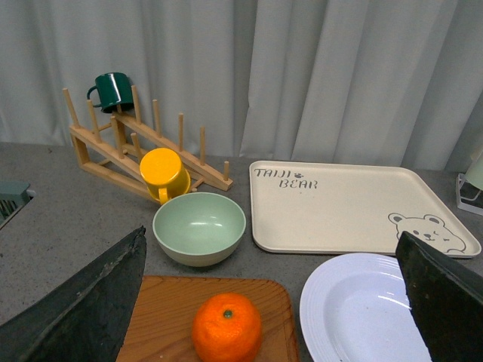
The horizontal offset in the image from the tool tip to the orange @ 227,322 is 2.3 centimetres to the left.
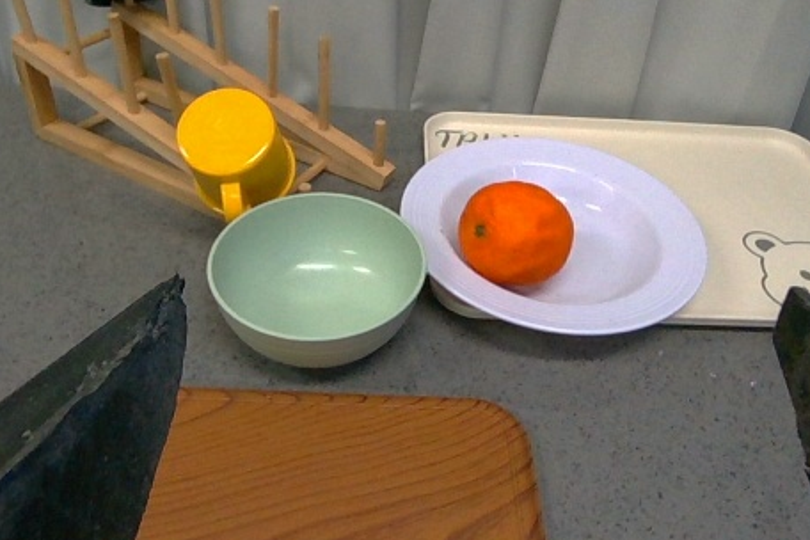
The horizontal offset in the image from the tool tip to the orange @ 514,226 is 6.1 centimetres to the right.
